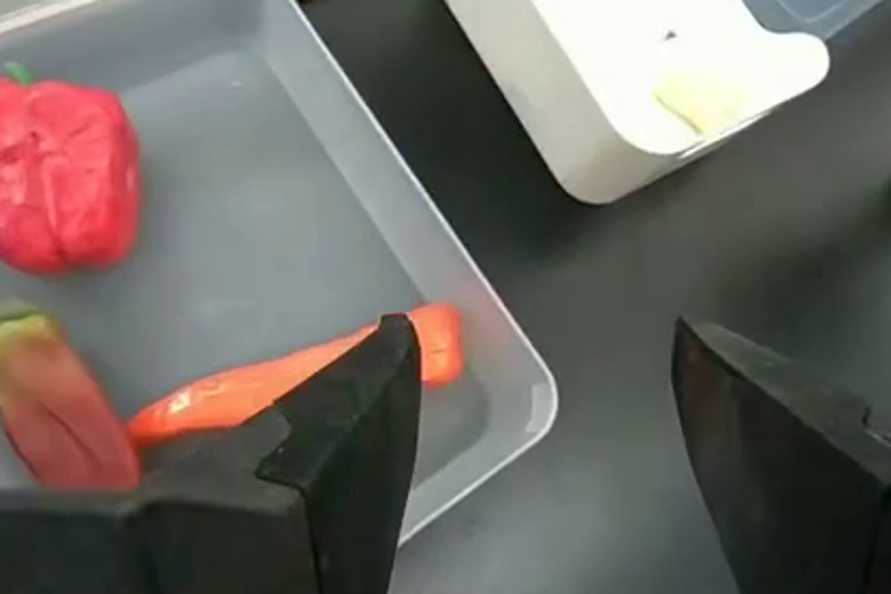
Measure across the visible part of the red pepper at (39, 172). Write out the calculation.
Real span ~ 7.5 cm
Edges: (39, 82), (39, 272)
Span in pixels = 272 - 82 = 190 px
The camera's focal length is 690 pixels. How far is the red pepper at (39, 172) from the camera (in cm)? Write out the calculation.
Distance from the camera = focal length * real span / span in pixels = 690 * 7.5 / 190 = 27.2 cm
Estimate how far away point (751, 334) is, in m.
0.378
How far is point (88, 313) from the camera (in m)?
0.304
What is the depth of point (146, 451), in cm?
28.2
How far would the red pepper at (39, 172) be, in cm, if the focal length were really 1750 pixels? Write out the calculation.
Distance from the camera = focal length * real span / span in pixels = 1750 * 7.5 / 190 = 69.1 cm
